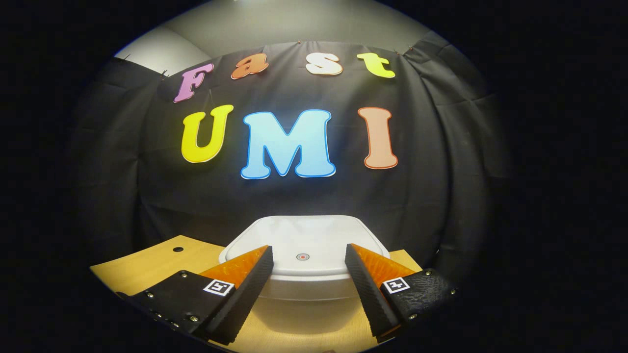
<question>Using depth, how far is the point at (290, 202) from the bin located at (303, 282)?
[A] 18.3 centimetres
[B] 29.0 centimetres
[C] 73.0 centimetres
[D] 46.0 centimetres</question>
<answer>[D]</answer>
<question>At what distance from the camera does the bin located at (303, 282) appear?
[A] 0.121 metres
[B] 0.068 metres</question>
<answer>[A]</answer>
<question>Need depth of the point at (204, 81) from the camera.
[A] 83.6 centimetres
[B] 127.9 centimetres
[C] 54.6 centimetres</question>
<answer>[C]</answer>
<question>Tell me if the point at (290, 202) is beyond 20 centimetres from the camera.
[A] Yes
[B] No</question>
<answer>[A]</answer>
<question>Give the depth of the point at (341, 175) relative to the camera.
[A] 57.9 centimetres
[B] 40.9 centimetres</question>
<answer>[A]</answer>
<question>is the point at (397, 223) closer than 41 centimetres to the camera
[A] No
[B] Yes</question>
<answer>[A]</answer>
